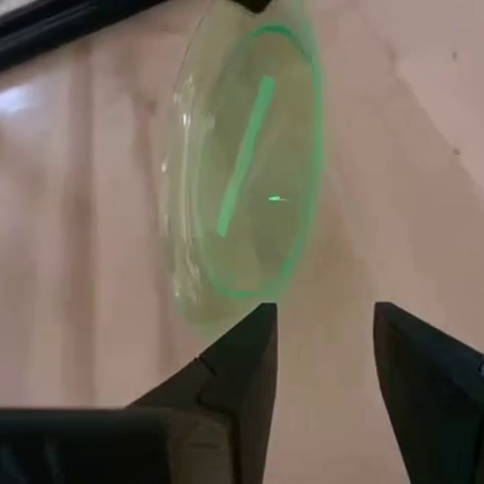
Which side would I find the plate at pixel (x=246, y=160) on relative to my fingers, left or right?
left
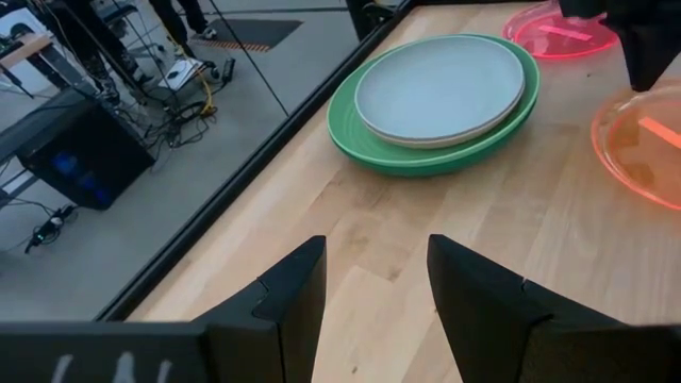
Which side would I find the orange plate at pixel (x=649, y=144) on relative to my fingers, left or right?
right
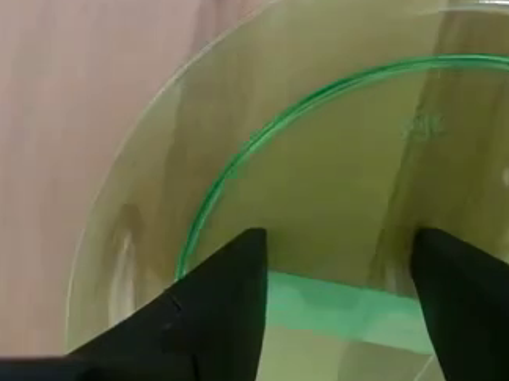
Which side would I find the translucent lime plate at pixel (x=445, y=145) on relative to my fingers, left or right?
right
